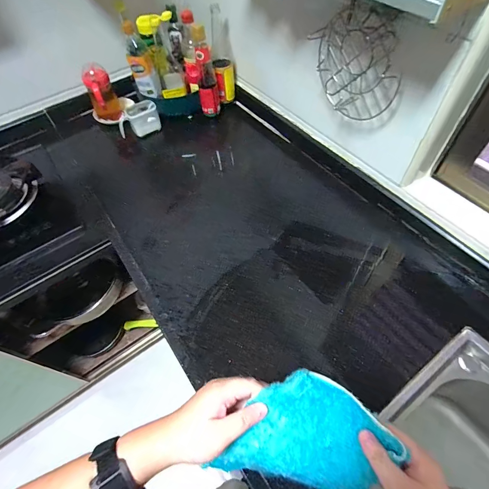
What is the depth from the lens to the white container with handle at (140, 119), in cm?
99.1
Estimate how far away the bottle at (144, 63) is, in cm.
92.6
